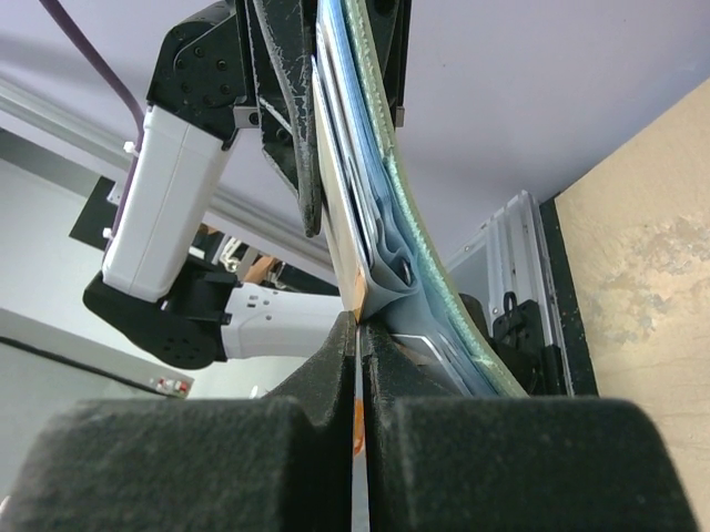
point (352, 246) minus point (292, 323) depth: -29.6 centimeters
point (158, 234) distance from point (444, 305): 30.4 centimeters
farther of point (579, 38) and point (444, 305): point (579, 38)
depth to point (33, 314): 242.1 centimeters
